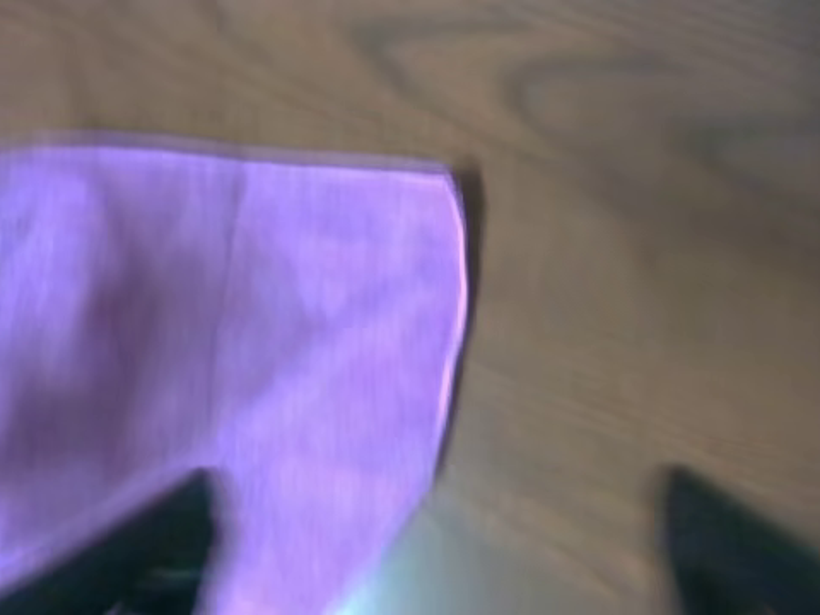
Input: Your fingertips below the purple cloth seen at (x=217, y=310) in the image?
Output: Yes
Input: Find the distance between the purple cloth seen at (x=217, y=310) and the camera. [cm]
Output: 31.9 cm
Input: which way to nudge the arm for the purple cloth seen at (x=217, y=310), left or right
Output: Left
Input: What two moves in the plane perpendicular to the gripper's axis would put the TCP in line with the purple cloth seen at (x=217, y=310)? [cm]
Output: 12.4 cm to the left, 6.4 cm down
